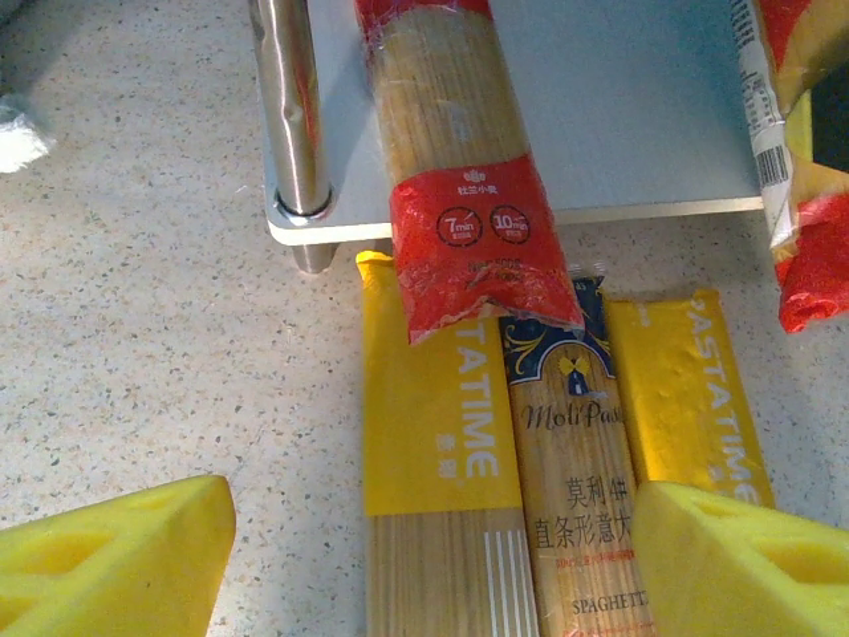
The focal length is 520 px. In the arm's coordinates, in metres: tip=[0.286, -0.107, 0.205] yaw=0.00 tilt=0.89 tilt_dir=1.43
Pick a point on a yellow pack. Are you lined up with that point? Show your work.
Yellow pack: at (687, 418)
Going straight down, the gripper lands at: (371, 528)
Gap right in the picture ≈ 0.172 m
Gap up in the picture ≈ 0.059 m
Picture right, in the arm's axes = (cos(yaw), sin(yaw)) = (cos(0.00), sin(0.00)) = (1.000, 0.000)
Picture up, in the arm's axes = (-sin(yaw), cos(yaw)) = (0.000, 1.000)
Move = gap right × picture right + gap up × picture up = 0.172 × (1.000, 0.000) + 0.059 × (0.000, 1.000) = (0.172, 0.059) m
New position = tip + move = (0.286, -0.107) + (0.172, 0.059) = (0.458, -0.048) m
Distance to move = √(0.172² + 0.059²) = 0.182 m
Lined up (within 0.02 m)? 0.182 ≥ 0.02, so no
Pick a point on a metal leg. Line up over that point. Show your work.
Metal leg: at (313, 259)
Going straight down, the gripper lands at: (371, 528)
Gap right in the picture ≈ -0.042 m
Gap up in the picture ≈ 0.144 m
Picture right, in the arm's axes = (cos(yaw), sin(yaw)) = (cos(0.00), sin(0.00)) = (1.000, 0.000)
Picture up, in the arm's axes = (-sin(yaw), cos(yaw)) = (0.000, 1.000)
Move = gap right × picture right + gap up × picture up = -0.042 × (1.000, 0.000) + 0.144 × (0.000, 1.000) = (-0.042, 0.144) m
New position = tip + move = (0.286, -0.107) + (-0.042, 0.144) = (0.244, 0.037) m
Distance to move = √((-0.042)² + 0.144²) = 0.150 m
Lined up before moving (within 0.02 m)? 0.150 ≥ 0.02, so no
